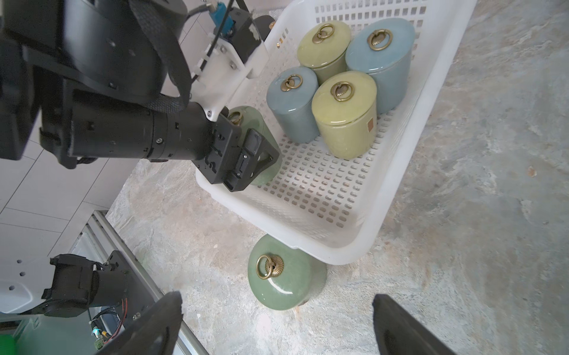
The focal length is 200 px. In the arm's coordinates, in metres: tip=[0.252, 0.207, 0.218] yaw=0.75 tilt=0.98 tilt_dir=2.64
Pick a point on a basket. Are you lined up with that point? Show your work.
Basket: pixel (338, 255)
Where the gripper would land if it went straight down: (344, 292)
Offset right in the image ≈ 0.015 m (measured in the arm's xy plane; from this camera angle, the point appears left of the landing spot)
Offset up in the image ≈ 0.031 m
Image right, in the arm's axes = (cos(yaw), sin(yaw)) = (cos(0.75), sin(0.75)) = (0.732, 0.682)
Image up, in the arm's axes = (-sin(yaw), cos(yaw)) = (-0.682, 0.732)
Move = offset right * image right + offset up * image up = 0.015 * (0.732, 0.682) + 0.031 * (-0.682, 0.732) = (-0.010, 0.033) m
Target = tip + move = (0.252, 0.207) + (-0.010, 0.033) = (0.242, 0.240) m
Length of the move = sqrt((-0.010)^2 + 0.033^2) = 0.034 m
Lined up (within 0.02 m)? 0.034 >= 0.02, so no
